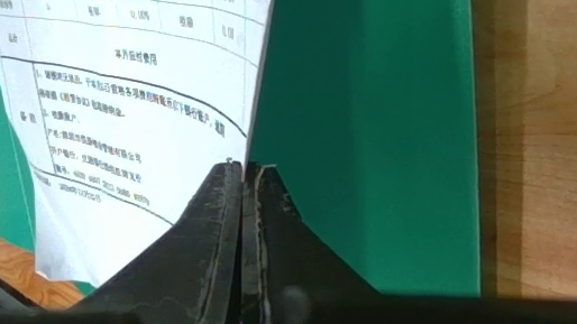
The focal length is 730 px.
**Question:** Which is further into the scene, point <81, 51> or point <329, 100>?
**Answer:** point <81, 51>

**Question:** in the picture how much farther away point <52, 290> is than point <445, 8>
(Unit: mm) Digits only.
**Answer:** 236

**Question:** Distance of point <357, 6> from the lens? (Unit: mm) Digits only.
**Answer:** 168

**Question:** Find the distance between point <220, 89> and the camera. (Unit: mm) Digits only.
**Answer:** 210

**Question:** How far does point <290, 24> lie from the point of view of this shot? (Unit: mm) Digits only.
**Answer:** 185

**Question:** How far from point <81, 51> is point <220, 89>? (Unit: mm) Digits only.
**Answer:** 76

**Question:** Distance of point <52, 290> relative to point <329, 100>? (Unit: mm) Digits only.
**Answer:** 259

